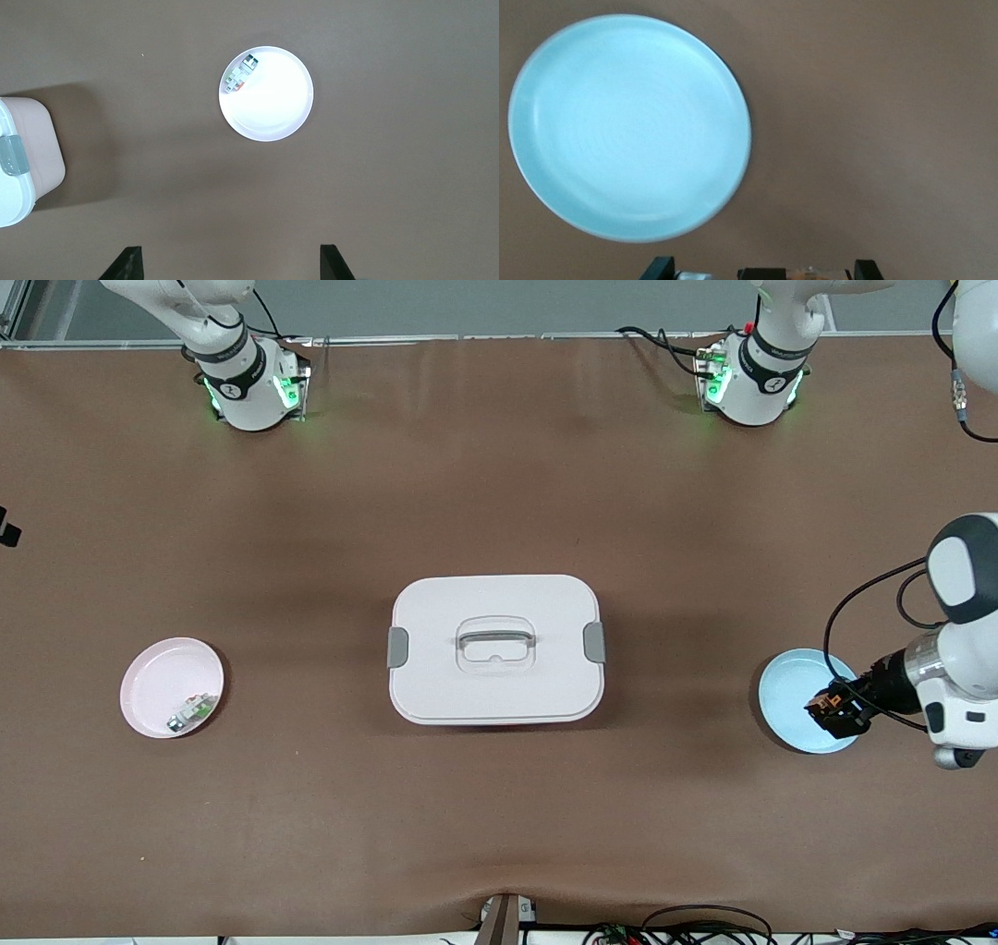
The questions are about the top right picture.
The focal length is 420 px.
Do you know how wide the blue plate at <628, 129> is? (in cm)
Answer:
18.5
